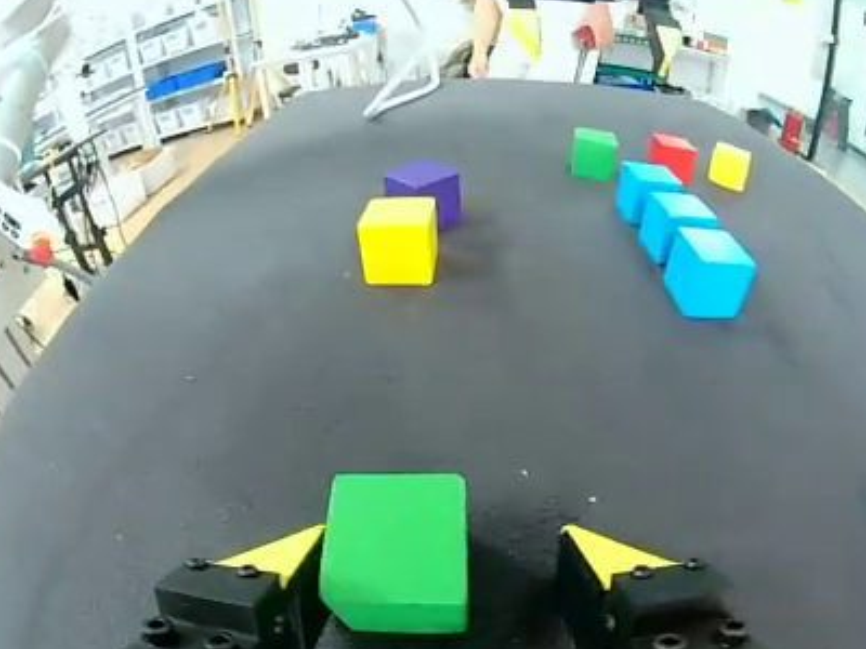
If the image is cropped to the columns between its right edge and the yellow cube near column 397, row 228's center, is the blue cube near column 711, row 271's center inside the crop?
yes
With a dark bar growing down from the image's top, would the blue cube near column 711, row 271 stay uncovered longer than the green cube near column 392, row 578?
no
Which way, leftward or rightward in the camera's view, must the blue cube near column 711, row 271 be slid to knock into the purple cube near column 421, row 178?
leftward
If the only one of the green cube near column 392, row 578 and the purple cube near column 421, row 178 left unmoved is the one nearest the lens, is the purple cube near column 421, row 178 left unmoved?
no
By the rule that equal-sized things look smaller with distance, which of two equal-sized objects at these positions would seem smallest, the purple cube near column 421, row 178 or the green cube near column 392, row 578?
the purple cube
